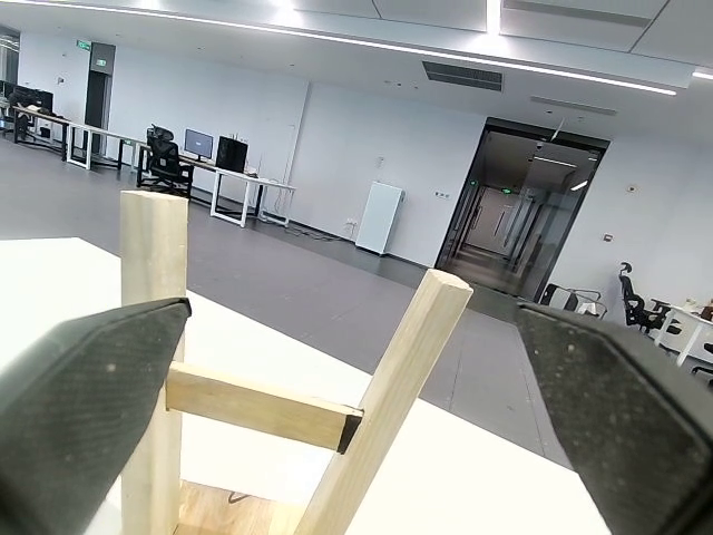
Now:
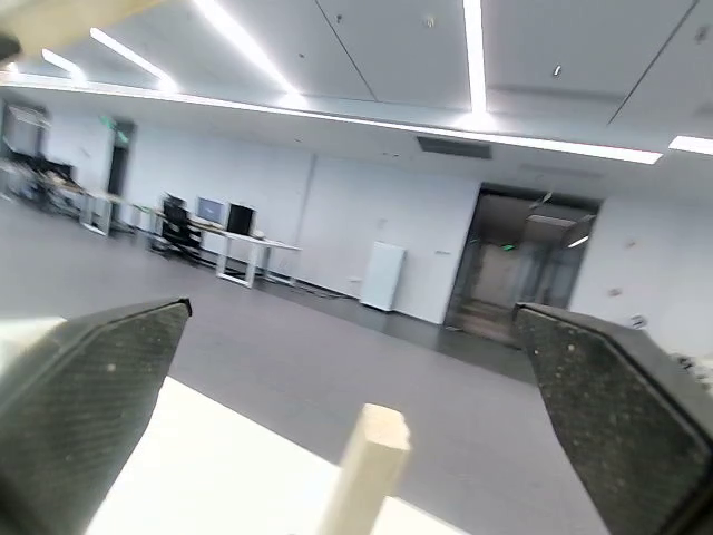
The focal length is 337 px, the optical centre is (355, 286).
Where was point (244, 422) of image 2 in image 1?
[270, 335]
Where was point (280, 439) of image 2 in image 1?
[304, 349]
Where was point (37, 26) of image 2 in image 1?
out of view
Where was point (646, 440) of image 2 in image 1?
on the gripper
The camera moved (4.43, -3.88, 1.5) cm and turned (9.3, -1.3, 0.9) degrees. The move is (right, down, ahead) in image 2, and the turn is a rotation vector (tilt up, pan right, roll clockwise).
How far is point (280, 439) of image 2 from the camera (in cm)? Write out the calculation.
Same point in image 1: (304, 349)
Lens distortion: small
Without the rotation = (304, 349) rotated by (-9.3, 1.3, -0.9) degrees = (311, 408)
Parallax in x = 311 − 280 = 31 px
Pixels from centre = 311 − 355 = -44 px
Depth = (focal length × move right − pixels from centre × move ahead) ÷ parallax = (337 × 4.43 − (-44) × 1.5) ÷ 31 = (1492.91 − (-66)) ÷ 31 = 1558.91 ÷ 31 = 50.3 cm
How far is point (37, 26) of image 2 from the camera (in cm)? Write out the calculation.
Same point in image 1: out of view, so can't triangulate
Depth by eye ≈ 14.9 cm
